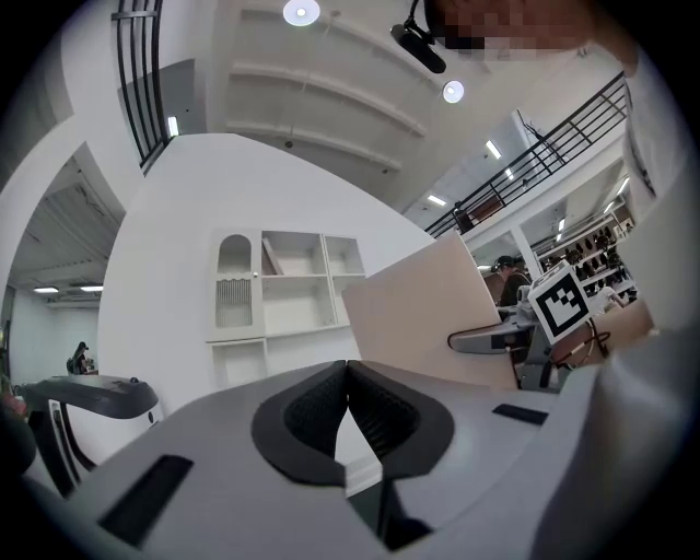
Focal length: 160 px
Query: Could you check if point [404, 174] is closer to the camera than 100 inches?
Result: nope
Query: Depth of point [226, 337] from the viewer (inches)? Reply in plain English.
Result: The depth is 24.5 inches.
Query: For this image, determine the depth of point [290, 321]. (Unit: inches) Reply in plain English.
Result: About 39.2 inches from the camera.
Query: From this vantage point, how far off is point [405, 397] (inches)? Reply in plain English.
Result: Around 2.5 inches.
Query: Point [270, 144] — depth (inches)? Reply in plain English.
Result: Around 121.6 inches.
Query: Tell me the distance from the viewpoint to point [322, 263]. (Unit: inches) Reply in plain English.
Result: Roughly 41.1 inches.
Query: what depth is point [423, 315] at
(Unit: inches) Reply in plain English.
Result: Somewhere near 9.4 inches.
